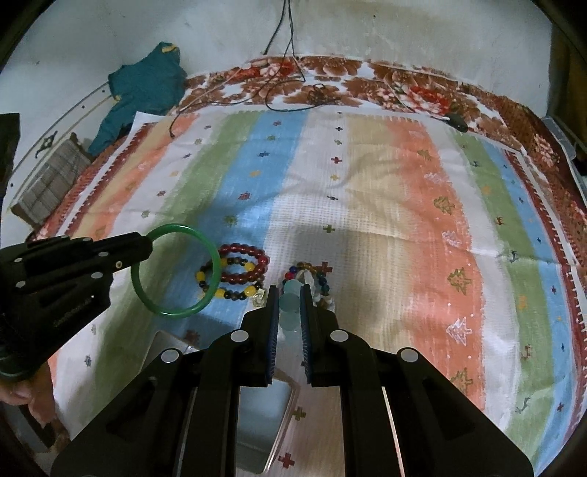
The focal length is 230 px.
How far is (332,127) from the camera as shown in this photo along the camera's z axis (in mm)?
450

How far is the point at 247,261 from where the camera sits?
11.19 inches

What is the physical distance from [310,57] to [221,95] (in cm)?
35.7

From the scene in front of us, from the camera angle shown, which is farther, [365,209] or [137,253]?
[365,209]

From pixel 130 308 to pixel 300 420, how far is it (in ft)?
0.855

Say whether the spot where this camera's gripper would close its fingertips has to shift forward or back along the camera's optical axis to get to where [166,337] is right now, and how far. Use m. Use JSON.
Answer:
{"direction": "forward", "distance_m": 0.045}

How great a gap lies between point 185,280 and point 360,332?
0.227 metres

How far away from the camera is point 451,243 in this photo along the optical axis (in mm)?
263

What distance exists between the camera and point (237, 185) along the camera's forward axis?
0.367 meters

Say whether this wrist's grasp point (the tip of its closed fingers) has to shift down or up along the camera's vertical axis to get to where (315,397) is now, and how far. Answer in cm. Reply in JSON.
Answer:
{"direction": "down", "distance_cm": 12.1}

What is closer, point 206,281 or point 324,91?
point 206,281

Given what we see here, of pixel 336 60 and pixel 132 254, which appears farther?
pixel 336 60

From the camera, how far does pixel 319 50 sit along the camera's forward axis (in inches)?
24.27

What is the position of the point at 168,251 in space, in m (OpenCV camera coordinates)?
(-0.186, 0.018, 0.300)

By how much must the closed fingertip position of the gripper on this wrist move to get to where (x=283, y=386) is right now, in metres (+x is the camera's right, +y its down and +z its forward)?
(-0.009, 0.076, 0.018)

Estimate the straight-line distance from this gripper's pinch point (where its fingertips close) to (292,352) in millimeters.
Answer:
120

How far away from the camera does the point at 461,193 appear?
1.041 ft

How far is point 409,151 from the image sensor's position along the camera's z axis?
38.6 cm

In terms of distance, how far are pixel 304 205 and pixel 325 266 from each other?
0.097m

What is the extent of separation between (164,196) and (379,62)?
805 mm

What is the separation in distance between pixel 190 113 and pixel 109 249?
2.151ft

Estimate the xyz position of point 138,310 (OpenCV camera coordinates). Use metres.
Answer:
(-0.211, 0.097, 0.245)

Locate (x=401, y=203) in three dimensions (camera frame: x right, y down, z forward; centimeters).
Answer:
(16.4, -5.4, 30.9)

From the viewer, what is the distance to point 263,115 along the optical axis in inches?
20.23

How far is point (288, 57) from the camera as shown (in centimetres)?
65.1

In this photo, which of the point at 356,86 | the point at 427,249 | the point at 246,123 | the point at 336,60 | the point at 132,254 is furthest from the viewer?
the point at 336,60

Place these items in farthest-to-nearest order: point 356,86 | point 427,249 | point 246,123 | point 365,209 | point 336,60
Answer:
point 336,60 > point 356,86 > point 246,123 > point 365,209 > point 427,249
